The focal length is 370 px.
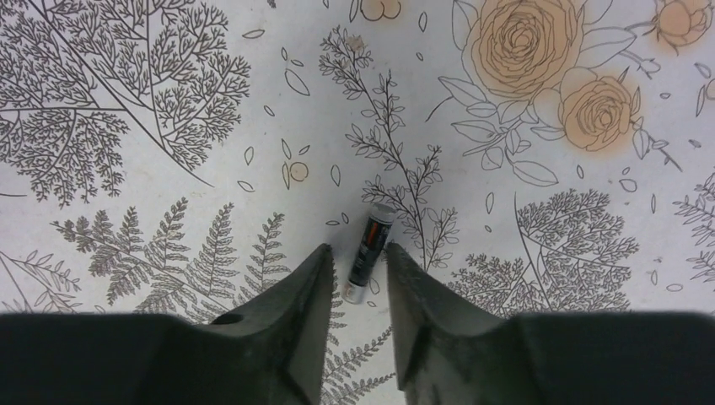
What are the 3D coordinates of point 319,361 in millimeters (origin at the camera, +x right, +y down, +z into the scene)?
(-13, 50, 117)

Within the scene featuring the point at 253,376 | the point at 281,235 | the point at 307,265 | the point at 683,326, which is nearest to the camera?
the point at 683,326

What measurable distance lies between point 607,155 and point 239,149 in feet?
0.467

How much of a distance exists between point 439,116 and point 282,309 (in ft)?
0.295

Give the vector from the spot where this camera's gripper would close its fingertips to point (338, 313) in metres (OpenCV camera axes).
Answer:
(-0.009, 0.029, 0.012)

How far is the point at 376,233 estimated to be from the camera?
145 millimetres

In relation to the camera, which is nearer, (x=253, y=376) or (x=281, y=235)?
(x=253, y=376)

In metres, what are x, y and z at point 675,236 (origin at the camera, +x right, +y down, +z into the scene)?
(0.136, 0.013, 0.155)

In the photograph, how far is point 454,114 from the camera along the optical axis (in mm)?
134

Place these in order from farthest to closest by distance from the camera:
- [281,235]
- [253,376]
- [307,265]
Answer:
[281,235]
[307,265]
[253,376]

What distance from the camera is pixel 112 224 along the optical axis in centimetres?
14.4

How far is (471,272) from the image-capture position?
6.19 inches

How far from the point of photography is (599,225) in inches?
5.99

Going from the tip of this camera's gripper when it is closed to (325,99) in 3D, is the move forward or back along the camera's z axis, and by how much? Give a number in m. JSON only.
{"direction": "back", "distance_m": 0.019}

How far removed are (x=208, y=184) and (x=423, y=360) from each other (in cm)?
10.6

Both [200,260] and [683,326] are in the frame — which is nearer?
[683,326]

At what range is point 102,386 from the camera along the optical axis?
0.099 ft

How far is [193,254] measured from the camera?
149mm

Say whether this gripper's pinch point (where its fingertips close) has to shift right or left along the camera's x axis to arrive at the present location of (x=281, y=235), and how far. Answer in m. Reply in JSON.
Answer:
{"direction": "left", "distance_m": 0.032}

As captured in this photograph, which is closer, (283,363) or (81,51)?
(283,363)

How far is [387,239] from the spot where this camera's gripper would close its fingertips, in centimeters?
1.3

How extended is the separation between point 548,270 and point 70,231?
19.9 centimetres

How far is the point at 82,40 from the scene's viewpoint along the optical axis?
12.1 cm

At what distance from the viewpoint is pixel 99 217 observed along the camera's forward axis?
14.3 centimetres

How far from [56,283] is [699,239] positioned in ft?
0.903

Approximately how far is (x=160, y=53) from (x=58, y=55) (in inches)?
1.35

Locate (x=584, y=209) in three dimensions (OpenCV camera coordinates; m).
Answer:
(0.092, 0.001, 0.149)
